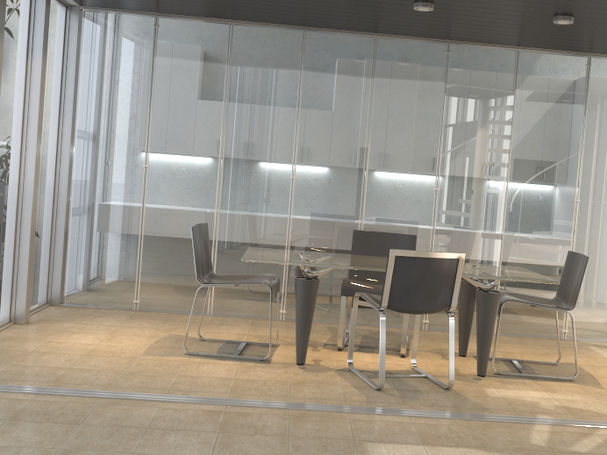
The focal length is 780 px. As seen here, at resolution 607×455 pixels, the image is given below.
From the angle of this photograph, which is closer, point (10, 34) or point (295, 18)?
point (10, 34)

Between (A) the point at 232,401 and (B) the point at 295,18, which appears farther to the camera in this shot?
(B) the point at 295,18

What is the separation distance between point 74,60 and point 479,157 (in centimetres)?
379

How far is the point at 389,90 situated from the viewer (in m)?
7.13

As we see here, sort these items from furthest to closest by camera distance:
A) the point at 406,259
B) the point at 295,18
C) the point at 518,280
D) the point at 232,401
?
the point at 295,18
the point at 518,280
the point at 406,259
the point at 232,401

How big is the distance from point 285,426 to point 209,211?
3.33m

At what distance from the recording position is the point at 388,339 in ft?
22.0

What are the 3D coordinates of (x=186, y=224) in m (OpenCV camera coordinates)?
(-1.07, -0.03, 7.18)

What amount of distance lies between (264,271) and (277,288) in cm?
122

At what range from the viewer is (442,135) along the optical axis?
712 cm

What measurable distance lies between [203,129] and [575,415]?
4.07m

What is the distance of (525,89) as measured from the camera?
281 inches

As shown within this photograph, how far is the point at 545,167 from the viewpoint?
7.17m

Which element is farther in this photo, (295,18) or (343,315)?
(295,18)

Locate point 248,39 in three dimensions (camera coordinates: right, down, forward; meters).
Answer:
(-0.50, -1.72, 7.08)

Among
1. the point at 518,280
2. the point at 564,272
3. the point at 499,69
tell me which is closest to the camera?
the point at 518,280

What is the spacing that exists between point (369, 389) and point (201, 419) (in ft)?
4.18

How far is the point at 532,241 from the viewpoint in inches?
284

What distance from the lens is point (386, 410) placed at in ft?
14.9

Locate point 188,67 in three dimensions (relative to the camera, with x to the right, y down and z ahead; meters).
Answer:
(-1.04, -1.46, 7.08)

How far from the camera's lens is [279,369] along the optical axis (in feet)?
17.7

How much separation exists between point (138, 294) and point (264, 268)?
117 cm

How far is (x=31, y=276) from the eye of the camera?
6331mm
